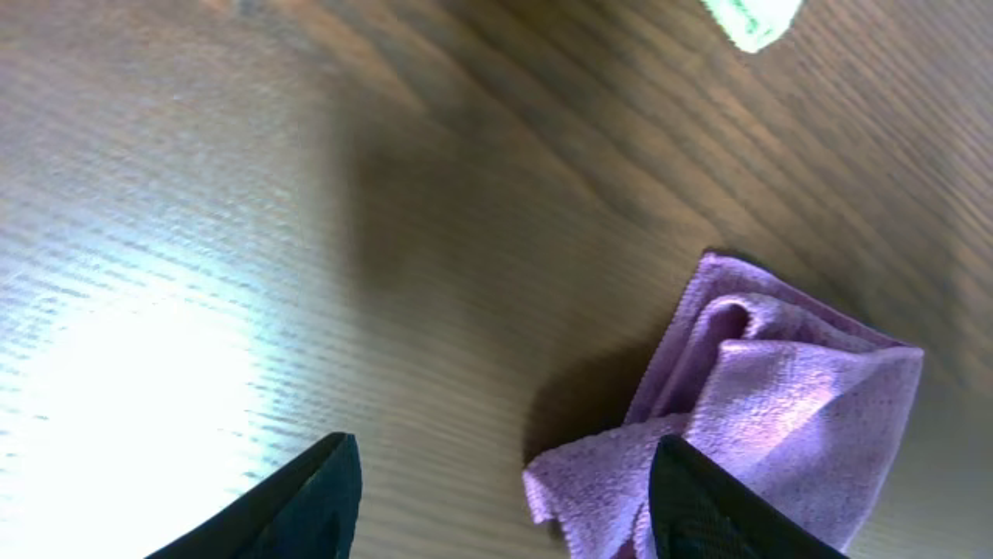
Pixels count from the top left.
Prompt: How far past the fingertips, in the pointing direction, is the lilac cloth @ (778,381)? Answer in meters.
Response: 0.080

Prompt: How big is the sideways gap from the hand to the lilac cloth, and which way? Answer in meters.
Response: right by 0.103

